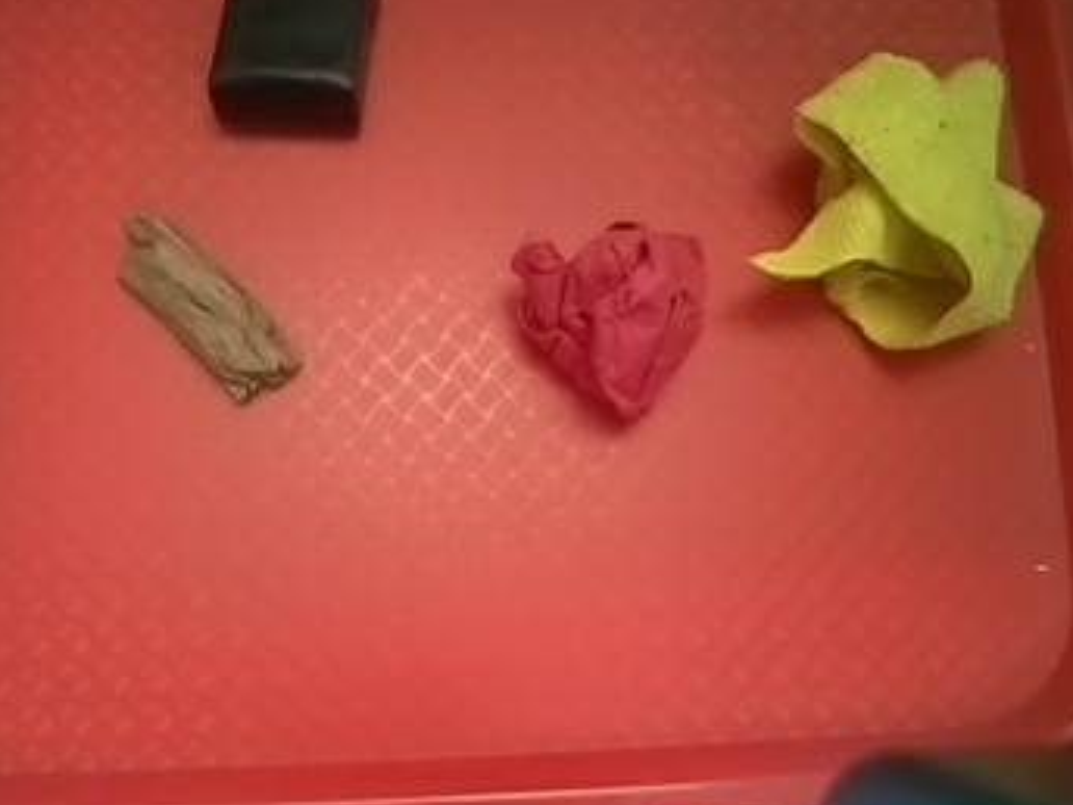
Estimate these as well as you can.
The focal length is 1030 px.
The brown paper wad located at <210, 301> from the red paper located at <609, 313>, distance? Measure in mm.
Answer:
About 113 millimeters.
Kindly provide the distance between the yellow paper wad located at <915, 201> and the red tray located at <425, 747>. Measure in mm.
Answer:
About 198 millimeters.
Does the brown paper wad located at <210, 301> measure less than 60 millimeters from side to side?
Answer:
Yes.
teleop here, will the red paper fit between the pads at 90 millimeters open?
Answer:
Yes.
wondering how long the brown paper wad located at <210, 301> is
Measure in mm.
Answer:
About 65 millimeters.
